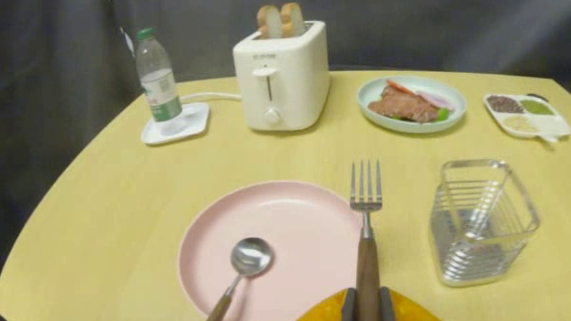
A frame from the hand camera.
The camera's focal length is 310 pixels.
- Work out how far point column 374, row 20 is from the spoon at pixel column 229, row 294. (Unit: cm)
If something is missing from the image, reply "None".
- 76.1 cm
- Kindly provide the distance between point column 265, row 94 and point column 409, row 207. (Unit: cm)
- 29.2 cm
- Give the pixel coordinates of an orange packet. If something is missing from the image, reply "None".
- None
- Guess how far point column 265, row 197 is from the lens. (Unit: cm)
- 39.4 cm
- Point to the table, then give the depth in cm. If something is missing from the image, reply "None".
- column 118, row 194, 47.7 cm
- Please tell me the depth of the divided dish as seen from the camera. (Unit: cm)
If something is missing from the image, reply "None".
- 44.8 cm
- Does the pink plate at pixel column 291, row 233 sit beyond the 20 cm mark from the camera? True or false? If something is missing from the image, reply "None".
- true
